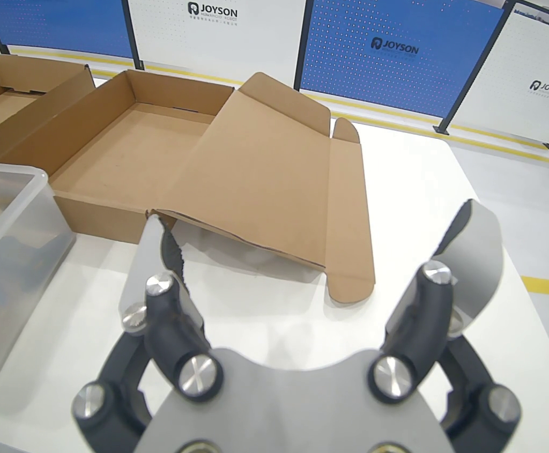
- If you measured from the camera, would pixel (x=373, y=0) or the open cardboard box @ (x=134, y=157) be closer?
- The open cardboard box @ (x=134, y=157)
- Compare the depth of pixel (x=436, y=149) and pixel (x=454, y=55); which is closer to the camera?
- Pixel (x=436, y=149)
- Along the viewing direction, how far away is the white desk @ (x=430, y=188)? Give it in mm.
- 439 millimetres
